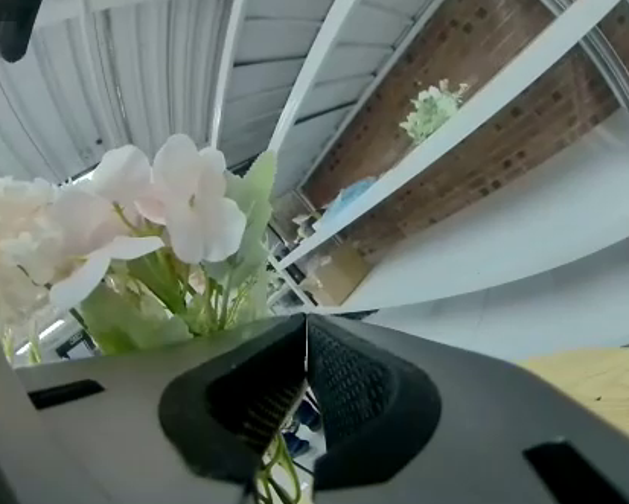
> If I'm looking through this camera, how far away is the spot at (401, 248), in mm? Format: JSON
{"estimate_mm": 1446}
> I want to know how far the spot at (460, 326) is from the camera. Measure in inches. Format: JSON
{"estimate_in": 42.6}
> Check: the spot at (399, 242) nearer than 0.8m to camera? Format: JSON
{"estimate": false}
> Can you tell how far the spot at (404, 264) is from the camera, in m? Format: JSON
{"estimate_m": 1.211}
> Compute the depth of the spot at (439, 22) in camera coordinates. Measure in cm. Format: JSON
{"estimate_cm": 62.5}
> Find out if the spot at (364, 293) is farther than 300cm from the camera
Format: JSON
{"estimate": false}
